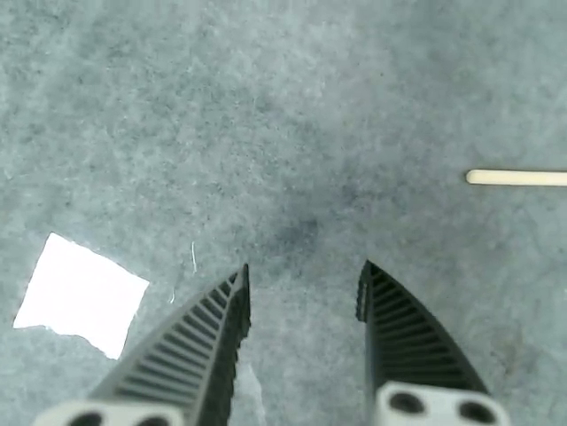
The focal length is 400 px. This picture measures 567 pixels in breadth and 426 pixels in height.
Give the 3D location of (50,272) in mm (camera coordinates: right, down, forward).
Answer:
(-91, 23, 157)

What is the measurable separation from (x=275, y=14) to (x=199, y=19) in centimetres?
2.9

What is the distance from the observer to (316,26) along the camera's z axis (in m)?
0.157

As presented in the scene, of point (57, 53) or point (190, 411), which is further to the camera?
point (57, 53)

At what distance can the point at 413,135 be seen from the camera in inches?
6.52

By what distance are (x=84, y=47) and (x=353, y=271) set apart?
5.37 inches

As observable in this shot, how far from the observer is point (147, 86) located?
153mm

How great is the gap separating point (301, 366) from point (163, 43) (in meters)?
0.142

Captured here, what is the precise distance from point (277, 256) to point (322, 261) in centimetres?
1.9

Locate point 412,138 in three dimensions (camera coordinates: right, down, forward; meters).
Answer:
(0.054, -0.031, 0.166)

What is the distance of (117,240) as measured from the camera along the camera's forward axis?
0.159 meters

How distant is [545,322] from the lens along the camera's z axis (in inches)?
7.17

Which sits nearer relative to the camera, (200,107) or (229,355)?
(229,355)

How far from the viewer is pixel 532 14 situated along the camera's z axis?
16.5 cm

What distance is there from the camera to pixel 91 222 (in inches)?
6.18

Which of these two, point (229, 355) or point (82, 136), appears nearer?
point (229, 355)

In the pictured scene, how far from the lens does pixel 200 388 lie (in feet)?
0.263

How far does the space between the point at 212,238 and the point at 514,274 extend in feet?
0.437

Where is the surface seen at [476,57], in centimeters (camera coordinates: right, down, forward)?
(8.0, -6.4, 16.5)

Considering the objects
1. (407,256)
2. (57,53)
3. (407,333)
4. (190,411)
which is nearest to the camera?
(190,411)

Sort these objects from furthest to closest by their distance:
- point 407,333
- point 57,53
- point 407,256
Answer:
point 407,256
point 57,53
point 407,333

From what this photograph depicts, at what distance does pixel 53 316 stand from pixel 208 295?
0.088 meters

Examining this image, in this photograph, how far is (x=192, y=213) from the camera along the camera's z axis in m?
0.160
